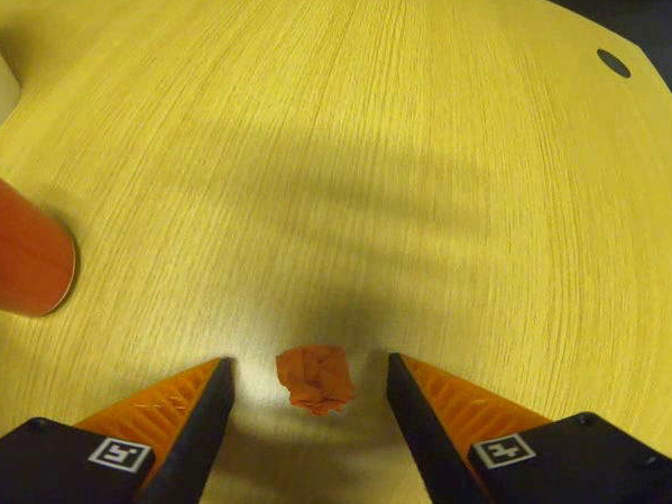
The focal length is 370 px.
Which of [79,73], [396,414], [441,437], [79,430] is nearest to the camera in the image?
[79,430]

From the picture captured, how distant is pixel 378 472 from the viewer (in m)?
0.15

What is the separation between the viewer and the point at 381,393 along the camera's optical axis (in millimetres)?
159

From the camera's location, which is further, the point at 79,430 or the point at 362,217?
the point at 362,217

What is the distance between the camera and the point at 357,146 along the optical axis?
202 millimetres

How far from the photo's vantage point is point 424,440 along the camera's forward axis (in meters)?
0.10

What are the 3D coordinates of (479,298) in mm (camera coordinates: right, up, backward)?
(76, -29, -180)

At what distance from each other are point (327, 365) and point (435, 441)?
7.1 cm

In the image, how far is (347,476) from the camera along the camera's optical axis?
0.14m

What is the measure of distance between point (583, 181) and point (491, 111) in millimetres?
91

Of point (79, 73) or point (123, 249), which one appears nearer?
point (123, 249)

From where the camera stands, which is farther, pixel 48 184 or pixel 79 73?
pixel 79 73

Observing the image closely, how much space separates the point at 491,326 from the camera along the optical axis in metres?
0.18

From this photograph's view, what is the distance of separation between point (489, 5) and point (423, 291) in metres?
0.37

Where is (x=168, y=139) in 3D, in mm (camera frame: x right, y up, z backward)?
(-100, 74, -189)

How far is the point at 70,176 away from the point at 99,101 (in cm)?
7.0

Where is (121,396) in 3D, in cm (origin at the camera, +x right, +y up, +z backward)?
(-10.1, -8.5, -14.1)

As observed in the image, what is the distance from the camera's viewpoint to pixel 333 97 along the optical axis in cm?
21.2

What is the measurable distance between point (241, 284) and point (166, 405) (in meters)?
0.08

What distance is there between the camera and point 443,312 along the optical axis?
175 mm

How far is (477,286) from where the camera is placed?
18.2 centimetres

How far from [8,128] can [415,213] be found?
12.02 inches

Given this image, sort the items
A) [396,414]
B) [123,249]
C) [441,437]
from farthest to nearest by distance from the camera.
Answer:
[123,249] → [396,414] → [441,437]
